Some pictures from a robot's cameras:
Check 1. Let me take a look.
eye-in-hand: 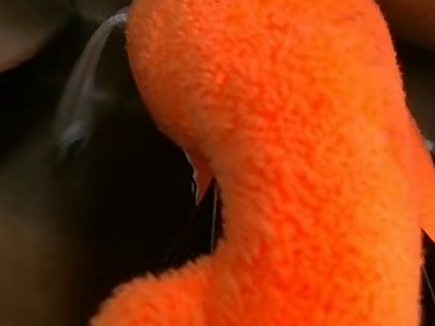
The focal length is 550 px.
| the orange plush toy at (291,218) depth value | 0.06 meters |
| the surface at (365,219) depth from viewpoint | 0.06 meters |
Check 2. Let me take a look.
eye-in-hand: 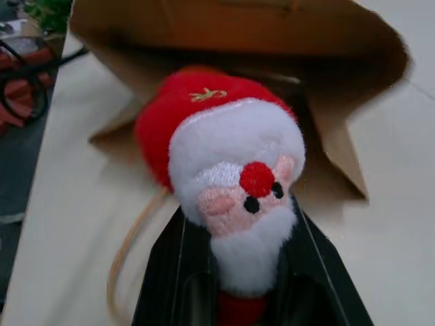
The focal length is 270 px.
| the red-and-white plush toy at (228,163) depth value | 0.06 meters |
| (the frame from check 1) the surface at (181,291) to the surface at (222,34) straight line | 0.04 meters |
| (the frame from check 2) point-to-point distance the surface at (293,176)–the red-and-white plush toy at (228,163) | 0.02 meters |
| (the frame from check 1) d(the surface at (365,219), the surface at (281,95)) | 0.02 meters |
